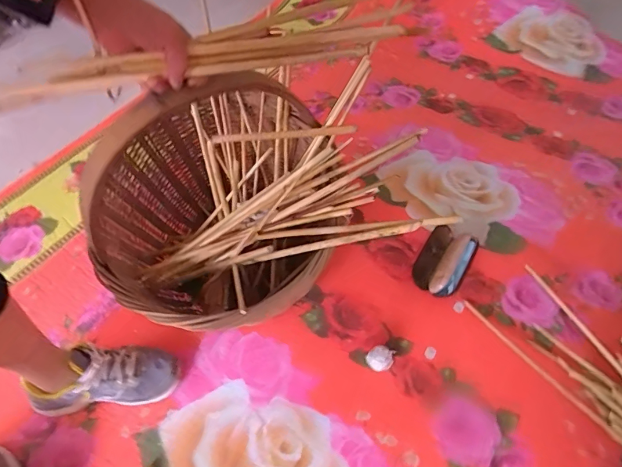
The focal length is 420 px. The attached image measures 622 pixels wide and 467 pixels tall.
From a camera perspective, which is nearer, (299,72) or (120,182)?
(120,182)

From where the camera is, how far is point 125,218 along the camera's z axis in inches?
29.33

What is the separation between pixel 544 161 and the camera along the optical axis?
103.4cm

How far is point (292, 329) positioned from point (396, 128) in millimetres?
588

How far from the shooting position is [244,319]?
0.567 m

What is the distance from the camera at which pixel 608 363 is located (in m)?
0.679

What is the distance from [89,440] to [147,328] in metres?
0.204

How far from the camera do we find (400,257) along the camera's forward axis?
2.821 feet

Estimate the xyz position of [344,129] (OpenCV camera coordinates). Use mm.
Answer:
(51, -157, 635)

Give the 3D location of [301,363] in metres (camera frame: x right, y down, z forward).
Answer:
(-0.017, 0.231, 0.745)

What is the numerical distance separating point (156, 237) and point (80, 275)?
0.676 ft

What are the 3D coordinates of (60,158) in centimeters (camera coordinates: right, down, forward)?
(-62.2, -18.5, 104.2)

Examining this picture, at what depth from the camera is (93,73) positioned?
0.456 m

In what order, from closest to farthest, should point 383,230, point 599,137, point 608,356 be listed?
1. point 383,230
2. point 608,356
3. point 599,137

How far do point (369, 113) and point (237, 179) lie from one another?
575mm

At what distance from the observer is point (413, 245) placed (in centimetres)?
89.2

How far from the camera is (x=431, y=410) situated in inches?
27.49

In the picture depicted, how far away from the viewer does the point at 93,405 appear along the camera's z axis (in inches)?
28.36

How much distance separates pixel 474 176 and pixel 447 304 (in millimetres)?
358

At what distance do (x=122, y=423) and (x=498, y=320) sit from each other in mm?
694

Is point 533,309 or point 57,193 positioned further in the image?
point 57,193

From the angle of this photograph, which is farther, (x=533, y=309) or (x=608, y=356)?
(x=533, y=309)

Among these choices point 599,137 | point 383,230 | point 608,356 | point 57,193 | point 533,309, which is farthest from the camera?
point 599,137
